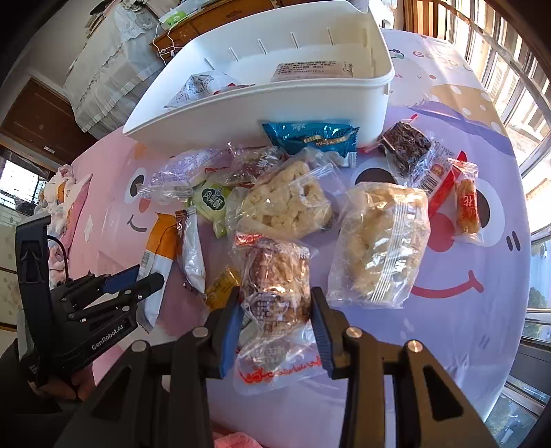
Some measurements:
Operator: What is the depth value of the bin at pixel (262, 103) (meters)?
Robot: around 0.136 meters
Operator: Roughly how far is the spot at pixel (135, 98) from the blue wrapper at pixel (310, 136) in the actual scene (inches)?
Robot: around 69.4 inches
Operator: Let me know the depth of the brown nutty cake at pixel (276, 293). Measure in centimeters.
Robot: around 10.7 centimeters
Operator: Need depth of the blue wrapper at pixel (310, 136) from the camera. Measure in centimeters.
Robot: around 14.7 centimeters
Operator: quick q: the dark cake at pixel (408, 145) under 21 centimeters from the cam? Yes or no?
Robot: yes
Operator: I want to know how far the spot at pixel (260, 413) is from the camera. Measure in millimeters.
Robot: around 152 millimeters
